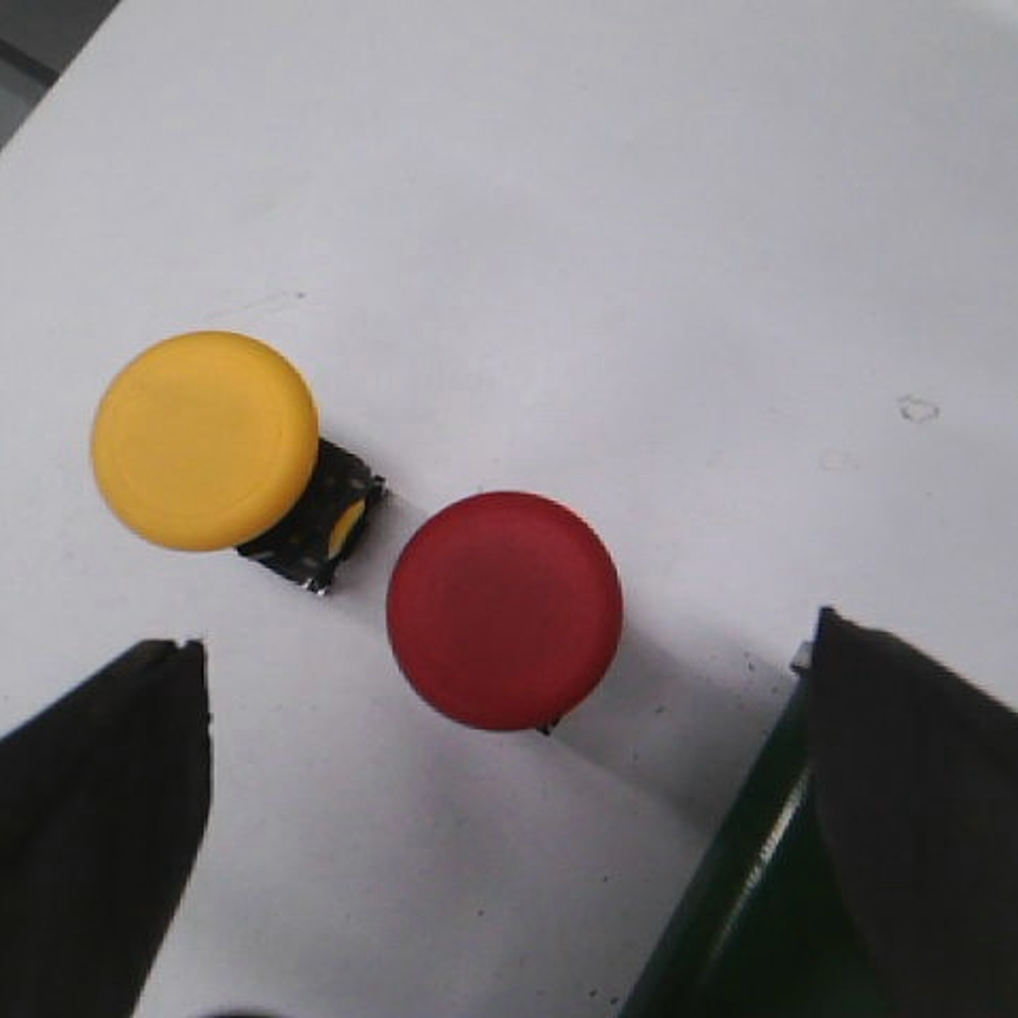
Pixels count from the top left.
[request] A person stands opposite the camera, facing it. Is 'reach right from the red button at column 505, row 588' the right advice for getting the yellow button at column 208, row 423?
[reply] yes
[request] If the image were displayed upside down on a monitor, which of the red button at column 505, row 588 or the yellow button at column 208, row 423 would a viewer see further down the screen?
[reply] the yellow button
[request] Suppose a haze effect is added that grows stronger toward the top of the picture; which of the red button at column 505, row 588 or the yellow button at column 208, row 423 looks hazier?
[reply] the yellow button
[request] Going by the picture, should the yellow button at column 208, row 423 be shifted left or right to make it less off-centre?
[reply] right
